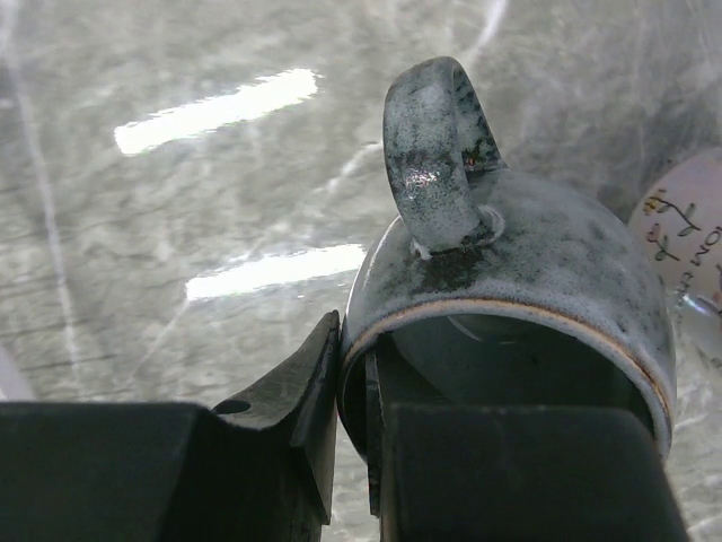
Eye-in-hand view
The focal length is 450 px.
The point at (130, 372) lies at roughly 29 centimetres from the camera.
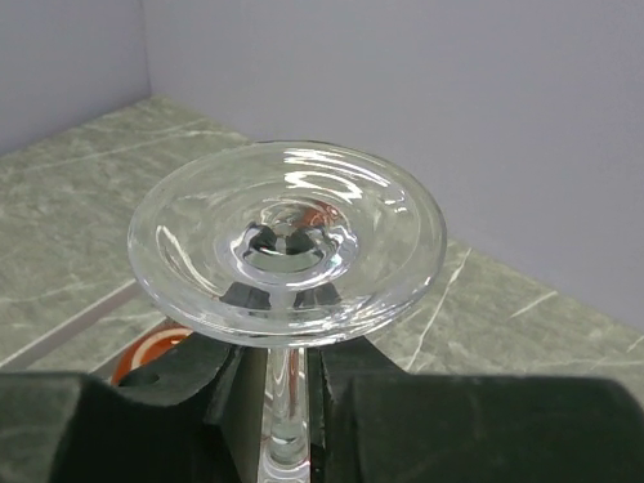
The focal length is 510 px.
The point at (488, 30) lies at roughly 43 centimetres from the camera.
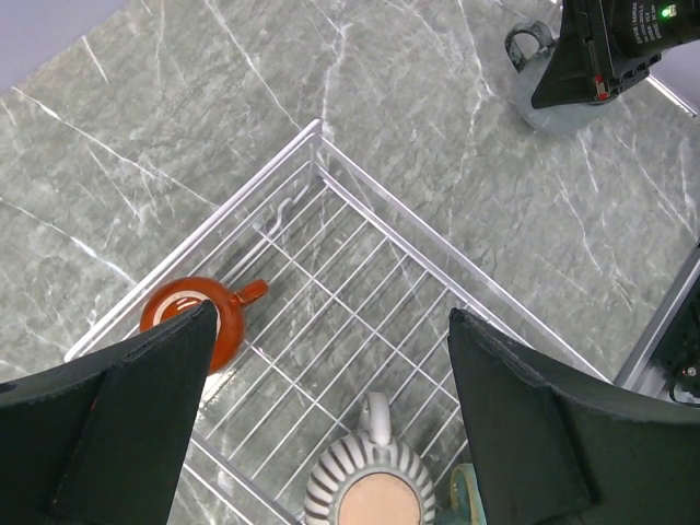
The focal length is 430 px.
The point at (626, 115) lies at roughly 56 centimetres from the camera.
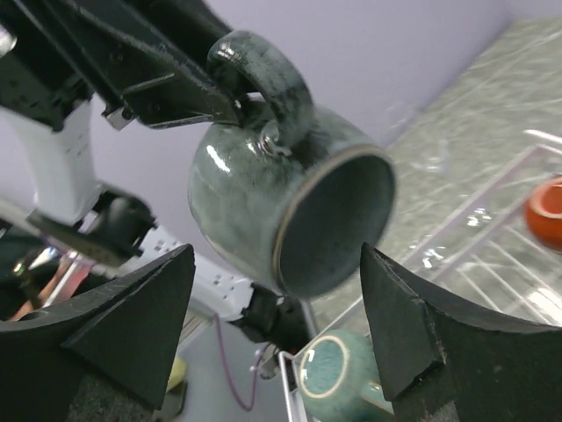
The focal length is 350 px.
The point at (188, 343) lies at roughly 97 centimetres from the camera.
